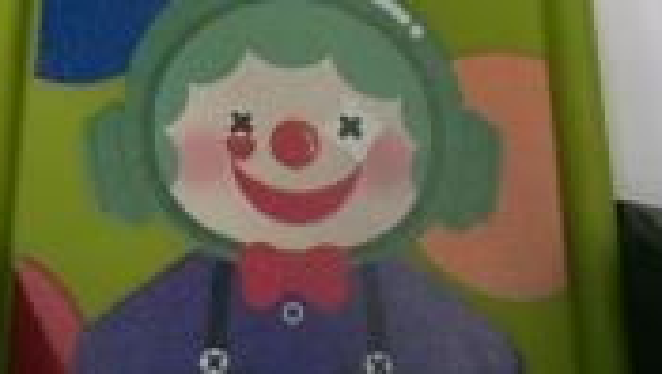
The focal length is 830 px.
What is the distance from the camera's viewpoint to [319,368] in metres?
0.082

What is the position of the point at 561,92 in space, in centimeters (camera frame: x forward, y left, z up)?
(9.3, -2.4, 1.0)

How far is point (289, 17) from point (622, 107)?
0.052 metres

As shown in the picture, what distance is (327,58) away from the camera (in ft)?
0.297

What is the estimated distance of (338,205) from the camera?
8.7cm

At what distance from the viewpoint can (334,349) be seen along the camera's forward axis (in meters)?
0.083

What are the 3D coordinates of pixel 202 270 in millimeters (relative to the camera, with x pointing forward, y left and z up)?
(83, 13, -8)

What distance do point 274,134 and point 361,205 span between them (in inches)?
0.46

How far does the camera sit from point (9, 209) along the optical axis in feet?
0.268

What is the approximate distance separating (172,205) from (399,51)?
3.0 centimetres

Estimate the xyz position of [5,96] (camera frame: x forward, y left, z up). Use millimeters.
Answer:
(83, 35, 10)

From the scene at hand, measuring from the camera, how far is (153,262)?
82 mm

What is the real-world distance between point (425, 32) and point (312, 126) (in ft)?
0.055

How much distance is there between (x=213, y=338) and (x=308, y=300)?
1.0 centimetres

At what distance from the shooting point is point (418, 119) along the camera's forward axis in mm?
90

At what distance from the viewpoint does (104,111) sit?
0.086 metres

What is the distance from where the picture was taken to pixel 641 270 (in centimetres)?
8.6
